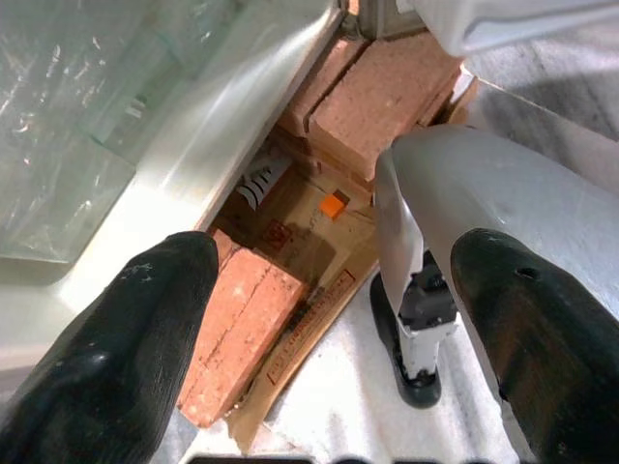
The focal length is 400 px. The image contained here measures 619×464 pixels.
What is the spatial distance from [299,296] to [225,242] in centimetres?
12.1

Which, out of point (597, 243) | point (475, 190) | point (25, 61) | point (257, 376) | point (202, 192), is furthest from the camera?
point (257, 376)

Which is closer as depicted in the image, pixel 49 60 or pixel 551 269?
pixel 551 269

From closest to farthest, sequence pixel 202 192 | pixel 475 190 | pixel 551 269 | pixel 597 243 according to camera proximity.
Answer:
pixel 551 269 < pixel 597 243 < pixel 475 190 < pixel 202 192

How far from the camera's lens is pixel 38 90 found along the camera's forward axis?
0.281 metres

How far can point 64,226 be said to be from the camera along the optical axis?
353 millimetres

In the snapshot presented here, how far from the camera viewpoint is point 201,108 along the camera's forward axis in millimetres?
399

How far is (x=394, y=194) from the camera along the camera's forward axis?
27.6cm

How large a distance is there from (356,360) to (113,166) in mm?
409

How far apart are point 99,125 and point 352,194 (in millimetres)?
362

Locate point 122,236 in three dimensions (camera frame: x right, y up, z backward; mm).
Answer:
(-183, -3, -382)

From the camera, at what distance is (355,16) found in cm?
42.0

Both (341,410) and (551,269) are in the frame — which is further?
(341,410)

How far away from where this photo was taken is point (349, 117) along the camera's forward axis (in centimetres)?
44.0

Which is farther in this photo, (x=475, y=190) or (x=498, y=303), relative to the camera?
(x=475, y=190)

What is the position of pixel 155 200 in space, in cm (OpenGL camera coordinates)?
(-15.3, 3.2, -38.7)

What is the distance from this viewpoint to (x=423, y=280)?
0.296 m

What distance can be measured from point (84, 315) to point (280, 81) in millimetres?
375

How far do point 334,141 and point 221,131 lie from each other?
129mm

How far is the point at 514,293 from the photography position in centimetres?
7.3

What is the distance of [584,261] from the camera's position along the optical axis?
0.137 m

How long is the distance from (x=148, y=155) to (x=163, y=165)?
20 millimetres

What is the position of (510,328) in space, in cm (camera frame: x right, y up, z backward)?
(3.8, -1.8, -7.5)
